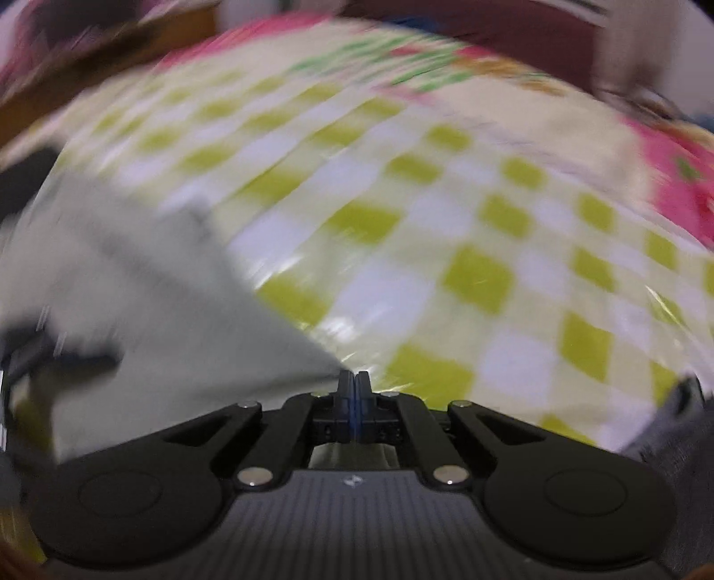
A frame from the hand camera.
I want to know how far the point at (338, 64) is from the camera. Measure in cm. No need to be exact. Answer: 55
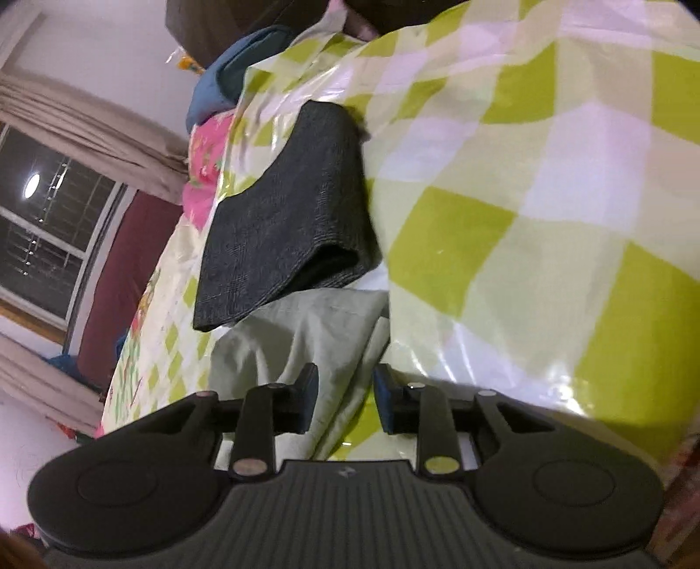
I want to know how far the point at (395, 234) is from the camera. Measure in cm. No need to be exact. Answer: 18
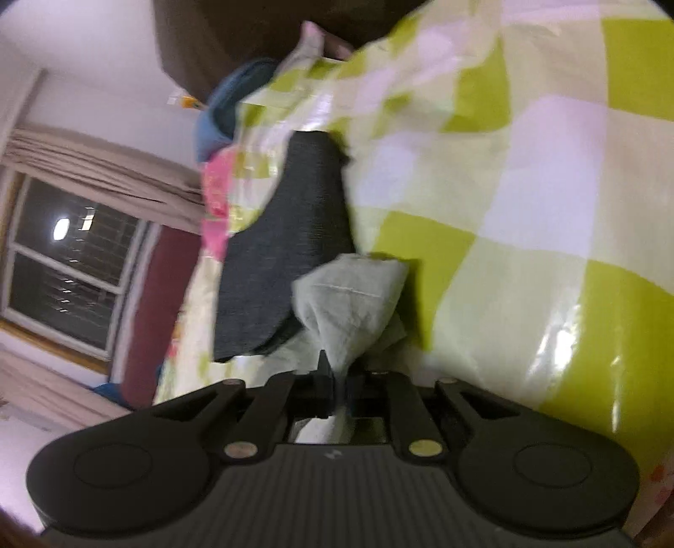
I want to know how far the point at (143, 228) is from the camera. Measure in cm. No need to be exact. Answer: 203
